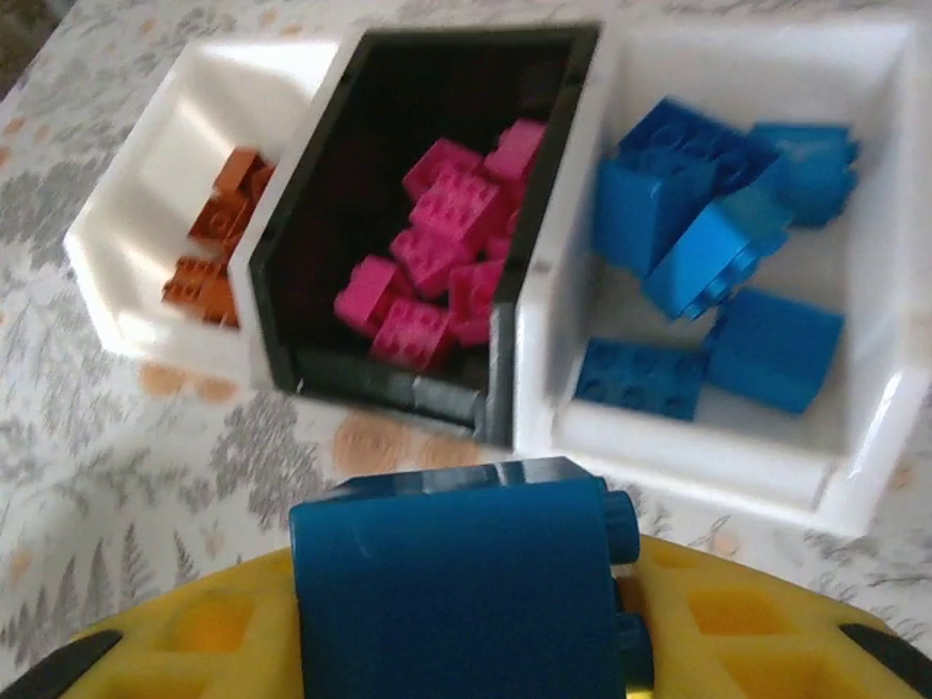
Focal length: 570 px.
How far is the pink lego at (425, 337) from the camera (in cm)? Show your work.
Actual span ~ 3.5 cm
Edge pixels: (382, 325), (452, 345)
Span in pixels = sqrt((452 - 382)**2 + (345 - 325)**2) = 73 px
Depth = focal length * actual span / span in pixels = 570 * 3.5 / 73 = 27.3 cm
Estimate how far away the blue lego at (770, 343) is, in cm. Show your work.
Actual span ~ 4.0 cm
Edge pixels: (752, 397), (786, 300)
Span in pixels = sqrt((786 - 752)**2 + (397 - 300)**2) = 103 px
Depth = focal length * actual span / span in pixels = 570 * 4.0 / 103 = 22.1 cm
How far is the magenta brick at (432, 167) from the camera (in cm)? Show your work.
Actual span ~ 3.9 cm
Edge pixels: (402, 183), (468, 149)
Span in pixels = sqrt((468 - 402)**2 + (183 - 149)**2) = 74 px
Depth = focal length * actual span / span in pixels = 570 * 3.9 / 74 = 30.0 cm
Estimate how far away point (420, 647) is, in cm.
7.0
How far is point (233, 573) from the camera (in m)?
0.078
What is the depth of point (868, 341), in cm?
18.5
